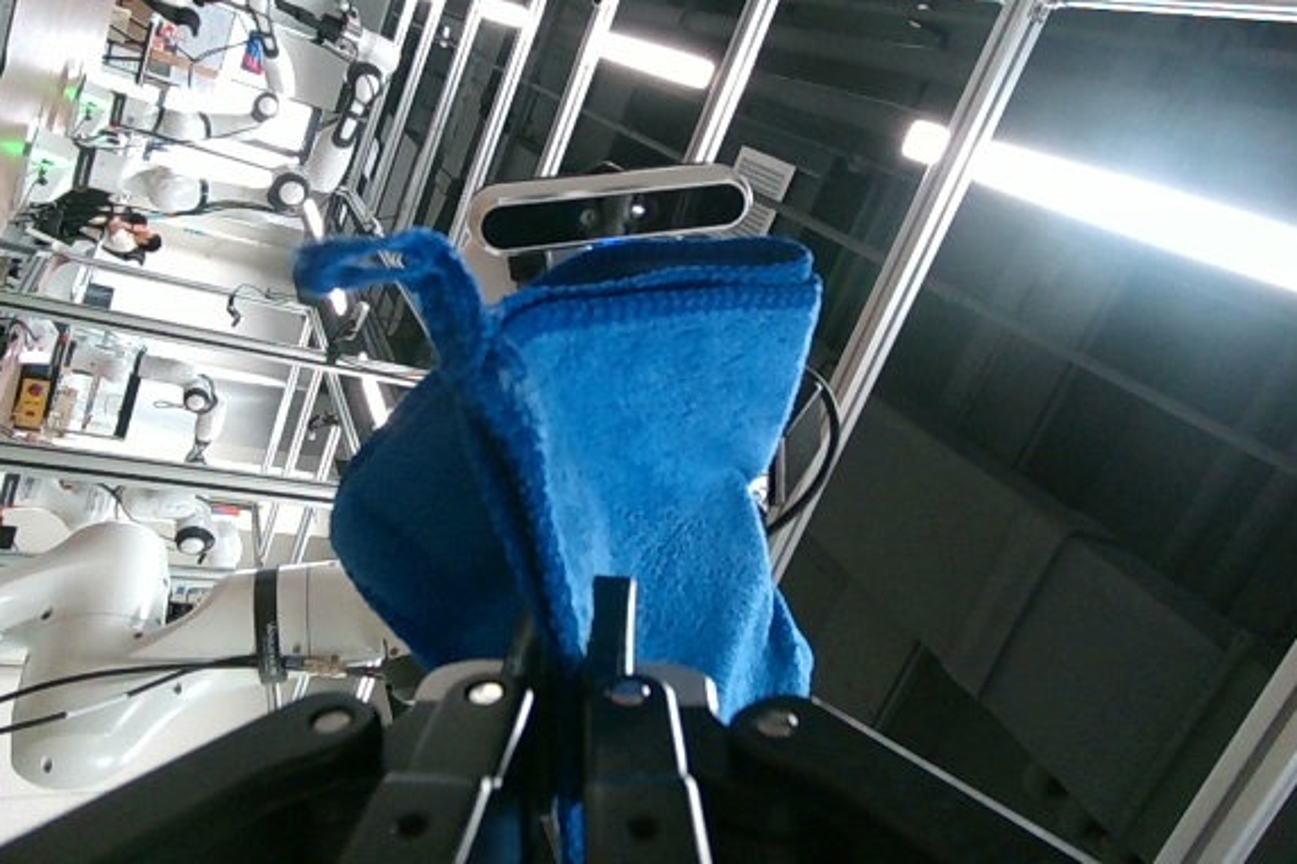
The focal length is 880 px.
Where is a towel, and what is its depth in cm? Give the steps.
Position in the image: (588, 459)
Edges: (551, 653), (559, 265)
Size in pixels = √((559 − 551)² + (653 − 265)²) = 388 px
True size ≈ 6.4 cm
Distance from the camera = focal length × true size ÷ size in pixels = 880 × 6.4 ÷ 388 = 14.5 cm
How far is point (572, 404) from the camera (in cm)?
14.8
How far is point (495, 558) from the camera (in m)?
0.152
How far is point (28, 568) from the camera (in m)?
0.812
